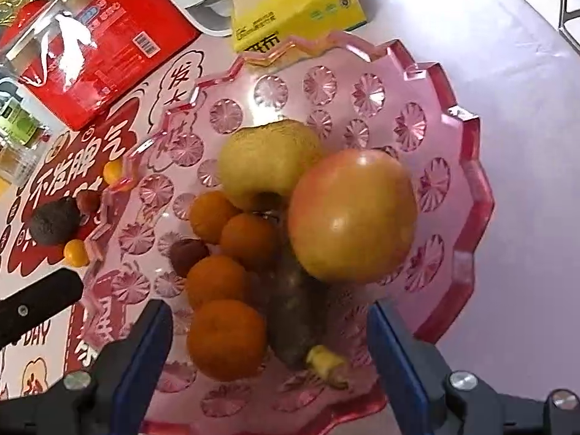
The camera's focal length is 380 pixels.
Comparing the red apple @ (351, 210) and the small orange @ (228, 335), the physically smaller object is the small orange.
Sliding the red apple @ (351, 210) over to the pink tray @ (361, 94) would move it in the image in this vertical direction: up.
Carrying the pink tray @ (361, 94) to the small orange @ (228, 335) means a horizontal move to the left in the frame.
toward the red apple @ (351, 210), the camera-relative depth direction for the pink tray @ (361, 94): closer
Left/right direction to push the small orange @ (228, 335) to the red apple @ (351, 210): right.
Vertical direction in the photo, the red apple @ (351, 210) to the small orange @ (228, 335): down.
